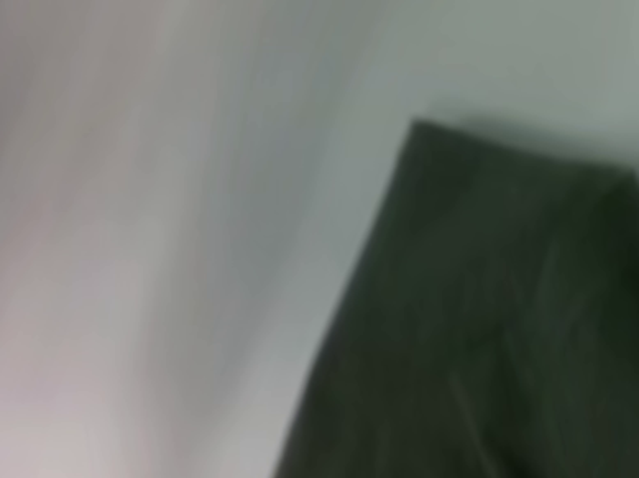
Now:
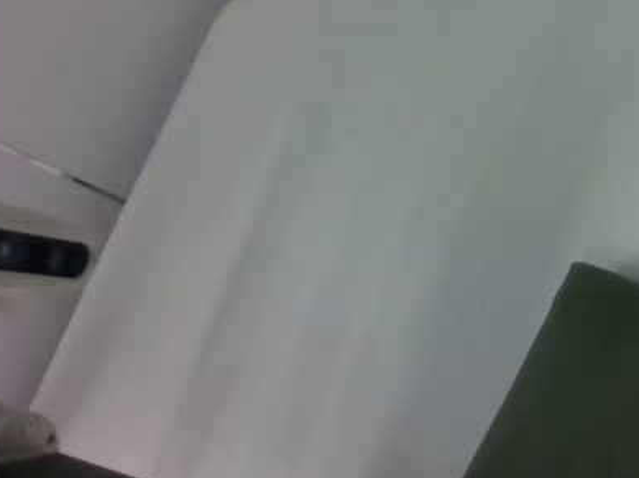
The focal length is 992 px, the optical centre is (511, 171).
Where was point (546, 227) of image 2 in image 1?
[498, 12]
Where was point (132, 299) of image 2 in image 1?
[18, 54]
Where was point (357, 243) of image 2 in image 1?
[277, 12]
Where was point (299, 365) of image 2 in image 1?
[222, 143]
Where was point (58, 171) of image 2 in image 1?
out of view
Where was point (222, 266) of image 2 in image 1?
[120, 25]
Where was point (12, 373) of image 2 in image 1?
out of view
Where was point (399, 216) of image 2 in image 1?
out of view
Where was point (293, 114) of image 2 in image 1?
out of view
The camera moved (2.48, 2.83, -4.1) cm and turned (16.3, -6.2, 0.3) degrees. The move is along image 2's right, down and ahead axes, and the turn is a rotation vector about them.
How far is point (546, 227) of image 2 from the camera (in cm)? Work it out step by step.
Same point in image 1: (498, 12)
Lens distortion: small
With the camera's turn undone = (498, 12) rotated by (-16.3, 6.2, -0.3) degrees = (606, 296)
Disparity in y = 296 - 227 = 69 px
Pixels from centre = 296 - 171 = 125 px
Depth = (focal length * move down - pixels from centre * move ahead) / disparity = (992 * 2.83 - 125 * (-4.1)) / 69 = (2807.36 - (-512.5)) / 69 = 3319.86 / 69 = 48.1 cm
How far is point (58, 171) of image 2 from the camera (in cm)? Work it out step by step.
Same point in image 1: out of view, so can't triangulate
Estimated depth: about 94.5 cm
